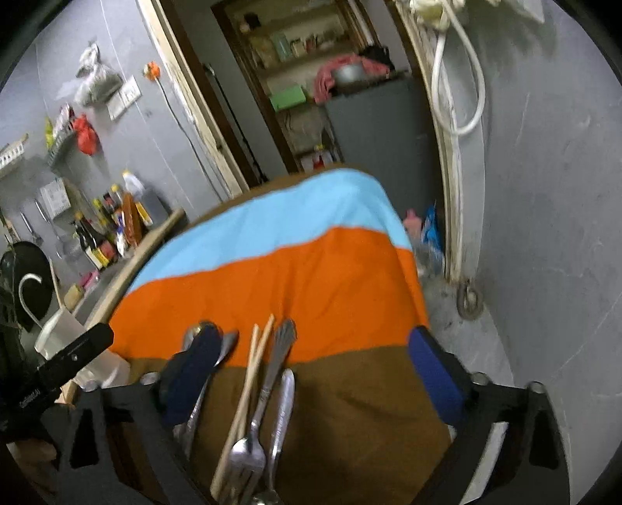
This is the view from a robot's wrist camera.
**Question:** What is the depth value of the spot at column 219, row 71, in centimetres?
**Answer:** Approximately 133.1 centimetres

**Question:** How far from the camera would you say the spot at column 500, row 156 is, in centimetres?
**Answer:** Approximately 47.5 centimetres

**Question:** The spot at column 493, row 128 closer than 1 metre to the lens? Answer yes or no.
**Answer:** Yes

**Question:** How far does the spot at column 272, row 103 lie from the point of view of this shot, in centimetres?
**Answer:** Approximately 147.0 centimetres

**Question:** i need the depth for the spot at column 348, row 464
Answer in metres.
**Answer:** Approximately 0.106 metres

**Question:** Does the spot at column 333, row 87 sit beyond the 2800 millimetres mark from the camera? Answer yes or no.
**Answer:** No

